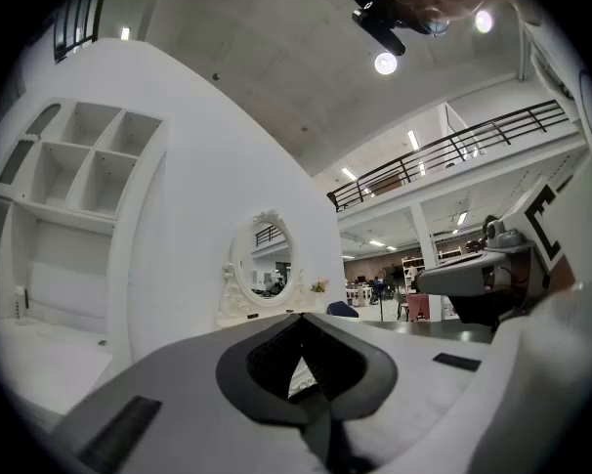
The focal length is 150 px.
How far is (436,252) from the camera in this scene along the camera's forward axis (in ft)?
7.114

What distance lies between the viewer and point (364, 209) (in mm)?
3763

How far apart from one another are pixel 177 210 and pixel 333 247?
154.1 cm

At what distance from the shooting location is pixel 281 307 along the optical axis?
1.020 metres

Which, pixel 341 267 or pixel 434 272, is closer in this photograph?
pixel 434 272

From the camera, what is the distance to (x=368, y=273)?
6416mm

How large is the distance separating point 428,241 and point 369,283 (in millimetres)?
4519

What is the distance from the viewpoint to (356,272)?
664.0cm

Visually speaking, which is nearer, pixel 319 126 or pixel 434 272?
pixel 434 272

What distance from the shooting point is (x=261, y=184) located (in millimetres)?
1242

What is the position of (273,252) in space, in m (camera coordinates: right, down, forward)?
(-0.184, 0.126, 1.167)

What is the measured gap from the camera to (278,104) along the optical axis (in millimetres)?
3496

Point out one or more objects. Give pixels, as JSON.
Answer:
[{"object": "oval mirror", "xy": [264, 264]}]

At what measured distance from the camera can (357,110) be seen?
11.304 ft

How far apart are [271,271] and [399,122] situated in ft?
18.863

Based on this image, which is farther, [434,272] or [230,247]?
[230,247]

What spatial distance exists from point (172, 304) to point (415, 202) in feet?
12.875

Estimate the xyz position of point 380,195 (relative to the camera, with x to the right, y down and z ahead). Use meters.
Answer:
(2.143, -1.052, 3.350)
